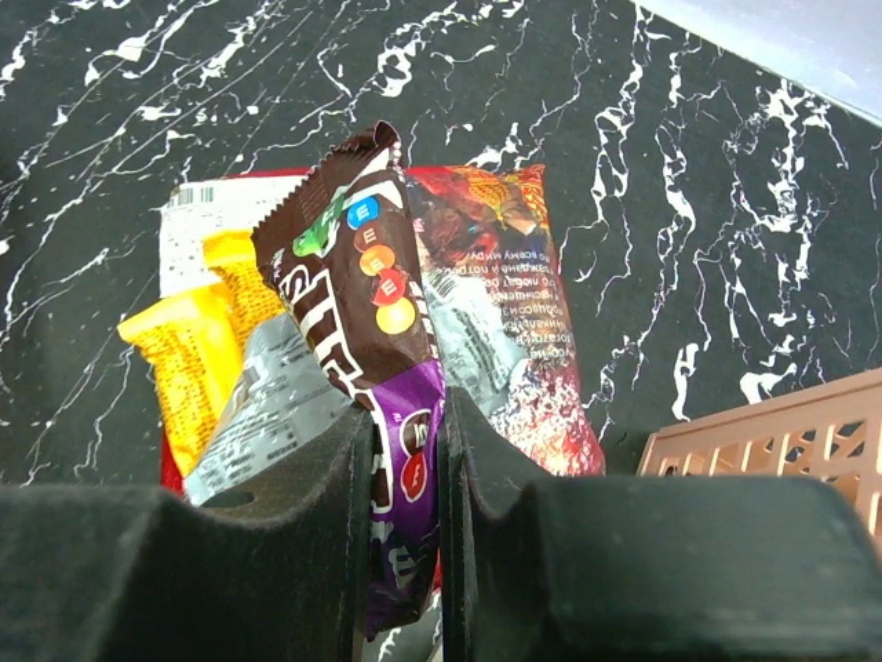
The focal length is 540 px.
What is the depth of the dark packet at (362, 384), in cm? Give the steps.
Physical size ~ 12.0 cm
Opposite edges: (321, 163), (406, 622)
Size in pixels = sqrt((406 - 321)**2 + (622 - 163)**2) = 467 px
Distance from the camera = focal length * physical size / size in pixels = 540 * 12.0 / 467 = 13.9 cm
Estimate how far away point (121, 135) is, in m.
0.302
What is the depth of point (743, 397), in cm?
33.7
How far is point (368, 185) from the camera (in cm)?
13.6
